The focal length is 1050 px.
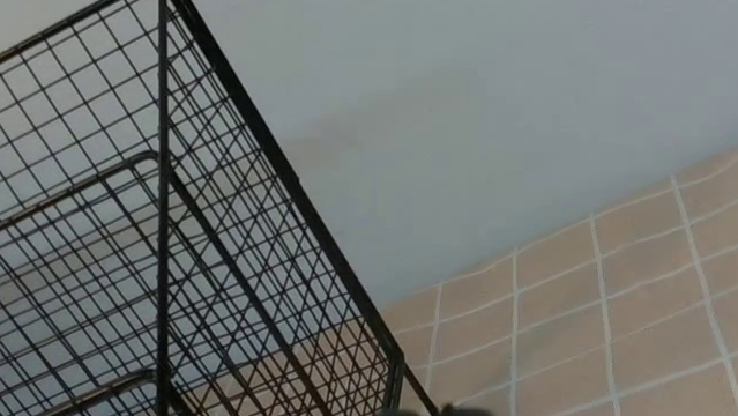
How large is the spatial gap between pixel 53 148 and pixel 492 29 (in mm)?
251

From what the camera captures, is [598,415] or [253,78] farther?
[253,78]

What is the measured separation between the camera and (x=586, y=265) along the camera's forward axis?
560mm

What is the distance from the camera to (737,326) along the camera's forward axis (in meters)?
0.45

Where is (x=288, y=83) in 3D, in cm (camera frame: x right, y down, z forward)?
(-4.4, -6.8, 57.6)

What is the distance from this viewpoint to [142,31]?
0.56 meters

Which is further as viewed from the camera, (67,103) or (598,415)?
(67,103)

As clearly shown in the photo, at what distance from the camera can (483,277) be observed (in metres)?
0.61

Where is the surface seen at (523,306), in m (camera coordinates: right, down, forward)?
(0.083, 0.053, 0.557)

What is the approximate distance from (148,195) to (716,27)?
1.081ft

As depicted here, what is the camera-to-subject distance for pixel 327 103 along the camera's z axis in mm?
581

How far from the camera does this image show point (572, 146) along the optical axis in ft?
1.91

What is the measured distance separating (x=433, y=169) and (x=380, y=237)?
56mm

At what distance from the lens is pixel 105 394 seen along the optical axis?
30.3cm

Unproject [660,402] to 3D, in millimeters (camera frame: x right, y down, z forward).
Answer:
(121, 81, 433)

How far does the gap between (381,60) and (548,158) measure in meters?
0.11

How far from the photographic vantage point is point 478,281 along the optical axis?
612 millimetres

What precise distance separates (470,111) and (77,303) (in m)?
0.27

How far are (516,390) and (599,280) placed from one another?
0.08 m

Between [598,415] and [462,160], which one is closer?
[598,415]

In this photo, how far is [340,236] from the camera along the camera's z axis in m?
0.62
